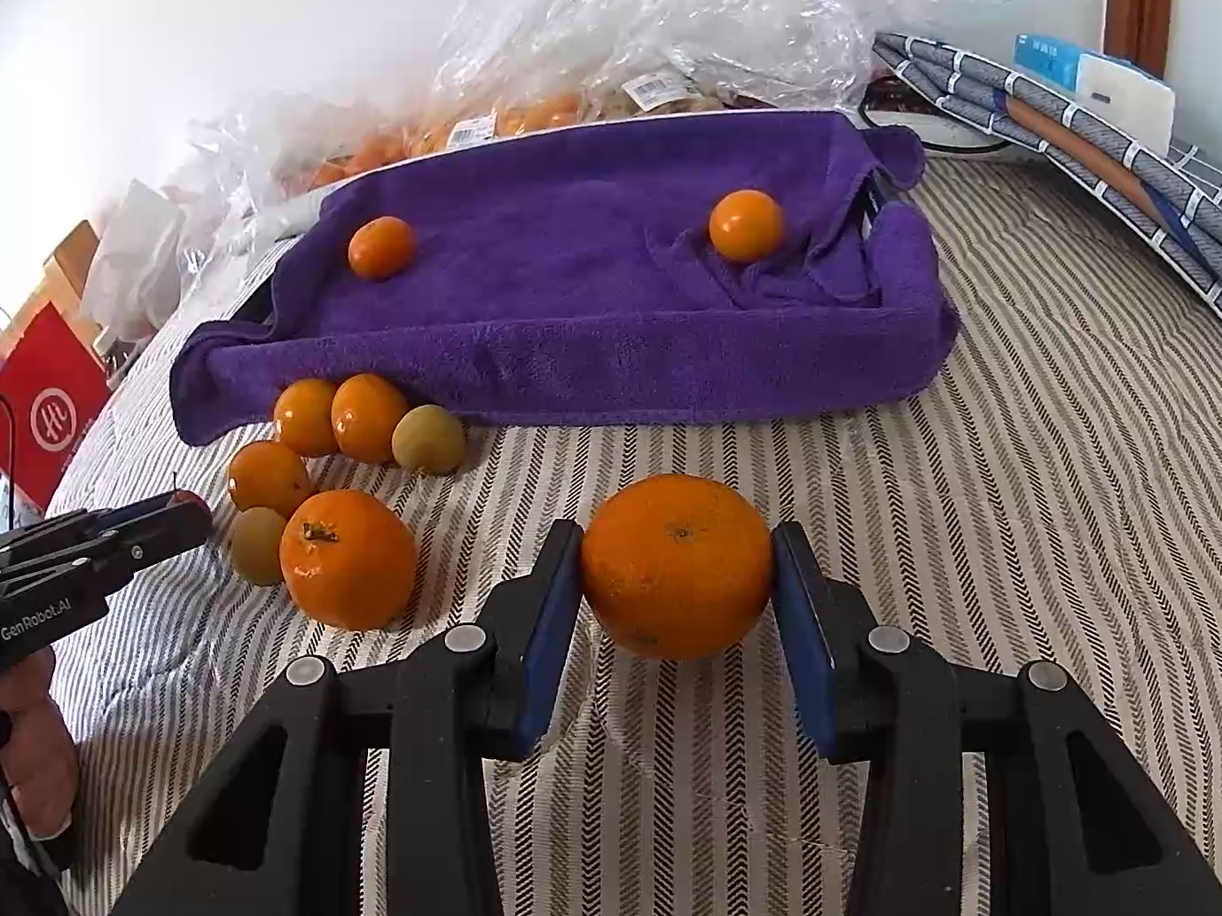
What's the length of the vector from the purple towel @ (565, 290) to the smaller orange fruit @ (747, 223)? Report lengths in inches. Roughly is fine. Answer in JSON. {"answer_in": 3}
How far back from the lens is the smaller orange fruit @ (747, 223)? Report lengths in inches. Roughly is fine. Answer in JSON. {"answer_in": 8}
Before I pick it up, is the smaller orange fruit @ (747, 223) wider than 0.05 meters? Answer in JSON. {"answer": false}
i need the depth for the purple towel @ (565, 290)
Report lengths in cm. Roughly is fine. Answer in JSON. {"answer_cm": 24}
